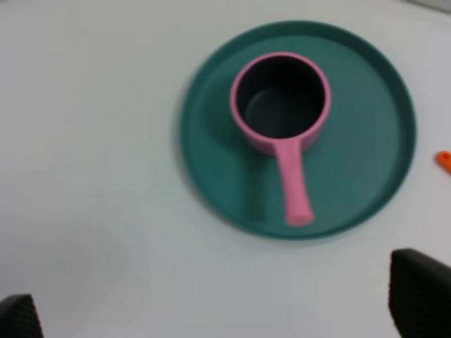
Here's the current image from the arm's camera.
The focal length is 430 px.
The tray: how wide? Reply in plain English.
I'd put it at 23.2 centimeters.

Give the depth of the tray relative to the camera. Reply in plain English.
It's about 42.1 centimeters away.

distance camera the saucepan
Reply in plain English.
Depth: 44.5 centimeters.

